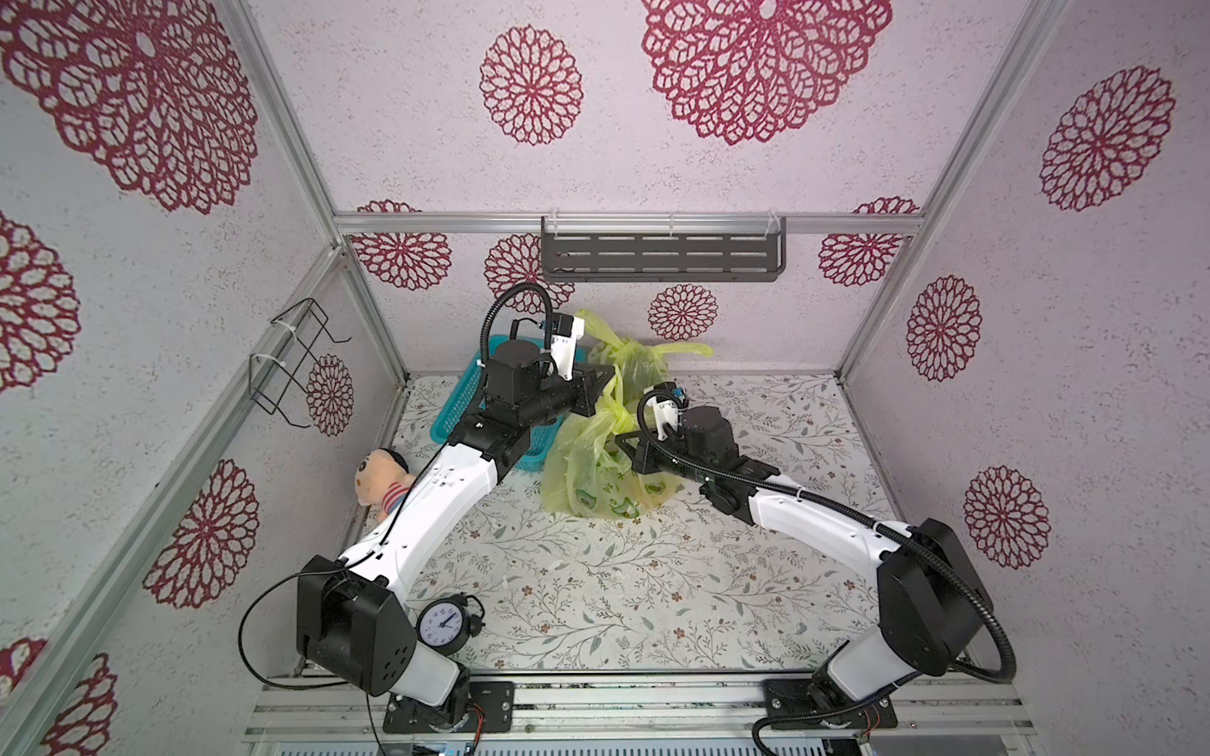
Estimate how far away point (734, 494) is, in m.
0.626
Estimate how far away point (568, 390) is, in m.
0.664
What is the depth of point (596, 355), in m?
0.991
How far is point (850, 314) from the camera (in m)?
1.148
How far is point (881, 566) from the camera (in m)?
0.457
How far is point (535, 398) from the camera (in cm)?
63.5
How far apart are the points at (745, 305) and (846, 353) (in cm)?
32.3
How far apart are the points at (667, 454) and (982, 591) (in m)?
0.356
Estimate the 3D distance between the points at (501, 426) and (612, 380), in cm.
22.7
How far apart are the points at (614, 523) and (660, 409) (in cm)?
32.0
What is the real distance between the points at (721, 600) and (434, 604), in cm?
51.8
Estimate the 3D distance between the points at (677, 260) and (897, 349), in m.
0.561
